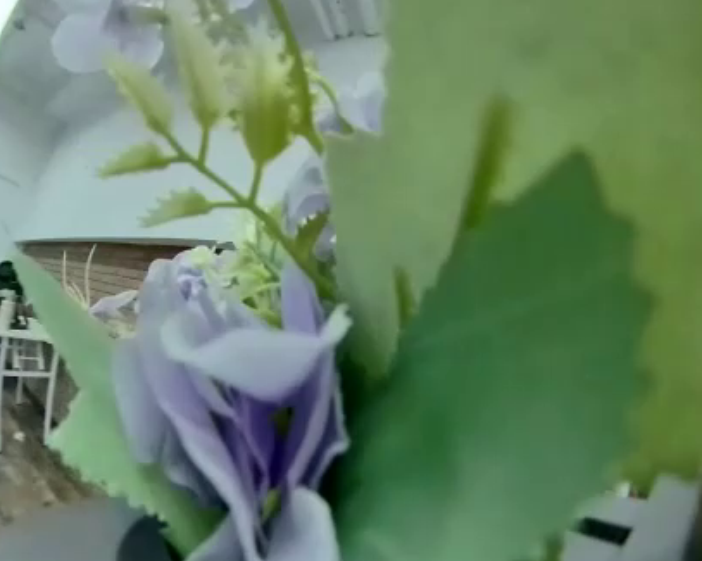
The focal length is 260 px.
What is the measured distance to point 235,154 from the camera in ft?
3.652

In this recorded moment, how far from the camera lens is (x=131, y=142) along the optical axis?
139.2 cm

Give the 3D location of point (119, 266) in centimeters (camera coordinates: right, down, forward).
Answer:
(-135.6, -13.6, 118.3)

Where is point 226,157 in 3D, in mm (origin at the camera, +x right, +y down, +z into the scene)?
(-571, -608, 1116)

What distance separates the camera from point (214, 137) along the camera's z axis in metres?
1.182

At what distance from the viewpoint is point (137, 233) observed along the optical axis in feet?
3.649

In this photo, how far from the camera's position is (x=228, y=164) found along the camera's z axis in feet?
3.602

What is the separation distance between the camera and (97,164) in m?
1.436

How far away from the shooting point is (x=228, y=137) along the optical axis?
116.3cm

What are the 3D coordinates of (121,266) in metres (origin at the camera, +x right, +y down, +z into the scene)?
(-1.338, -0.134, 1.181)

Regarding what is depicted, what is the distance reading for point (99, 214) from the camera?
1.247 m

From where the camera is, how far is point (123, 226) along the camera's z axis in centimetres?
115.4
